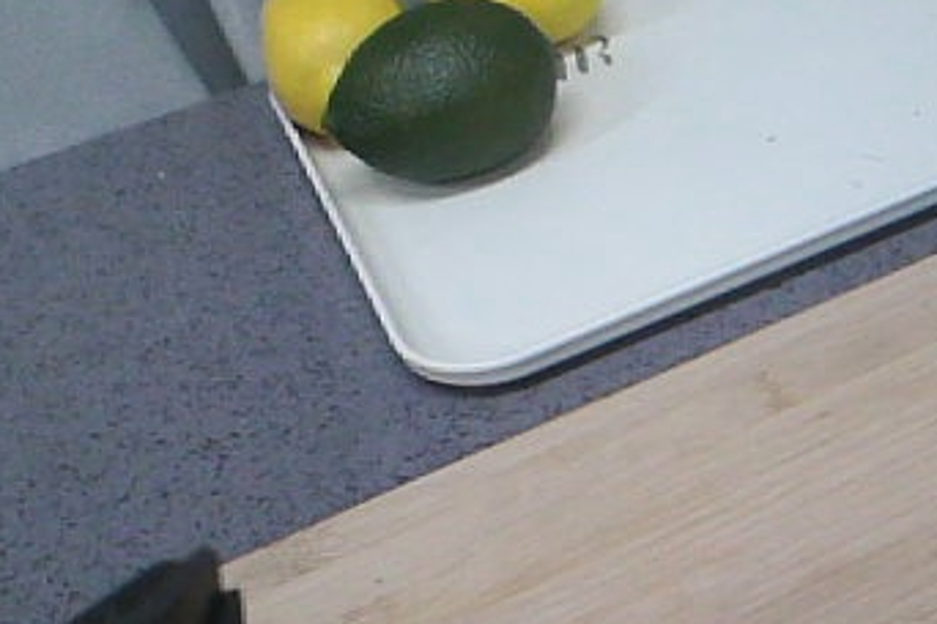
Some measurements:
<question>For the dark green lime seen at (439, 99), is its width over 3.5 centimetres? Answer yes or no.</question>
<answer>yes</answer>
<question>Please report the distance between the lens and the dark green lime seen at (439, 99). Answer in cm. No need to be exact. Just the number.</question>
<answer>47</answer>
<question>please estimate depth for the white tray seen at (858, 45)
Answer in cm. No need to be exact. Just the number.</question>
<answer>54</answer>
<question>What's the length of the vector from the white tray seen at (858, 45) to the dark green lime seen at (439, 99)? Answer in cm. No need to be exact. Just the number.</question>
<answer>18</answer>
